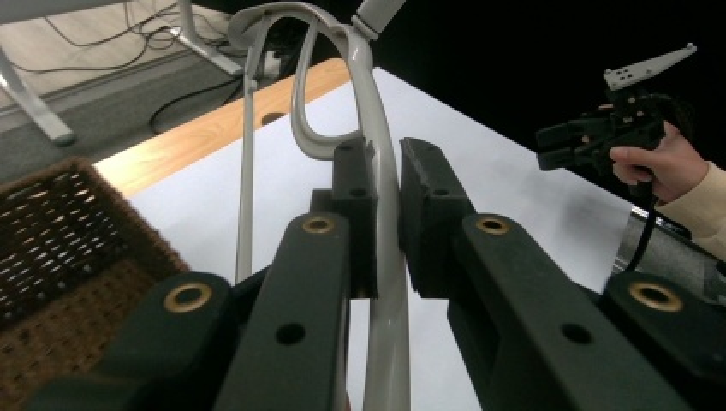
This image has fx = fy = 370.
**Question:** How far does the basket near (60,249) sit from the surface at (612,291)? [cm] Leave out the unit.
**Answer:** 41.2

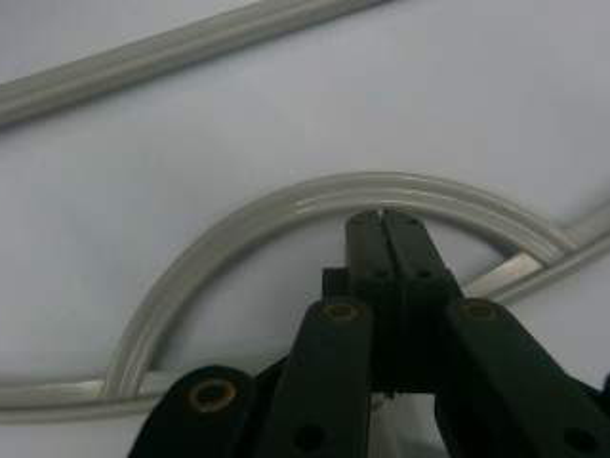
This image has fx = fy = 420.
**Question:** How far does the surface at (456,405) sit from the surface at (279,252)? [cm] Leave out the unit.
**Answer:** 10.0

